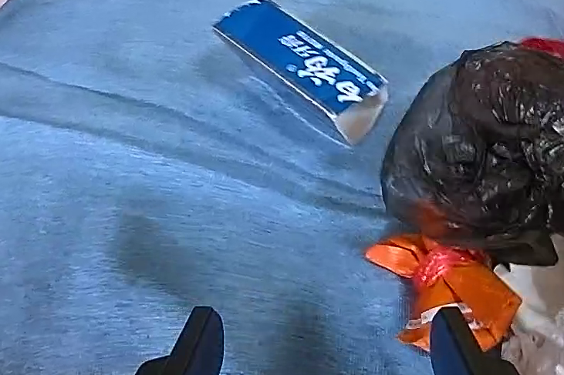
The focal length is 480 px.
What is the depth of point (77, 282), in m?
0.184
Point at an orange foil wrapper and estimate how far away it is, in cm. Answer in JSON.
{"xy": [448, 285], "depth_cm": 18.8}
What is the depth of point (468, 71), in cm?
17.3
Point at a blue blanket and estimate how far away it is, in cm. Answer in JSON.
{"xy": [93, 208], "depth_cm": 21.0}
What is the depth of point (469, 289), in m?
0.183
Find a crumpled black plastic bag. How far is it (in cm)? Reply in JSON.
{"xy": [510, 150], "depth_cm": 16.3}
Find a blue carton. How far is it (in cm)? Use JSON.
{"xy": [302, 69], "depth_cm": 22.9}
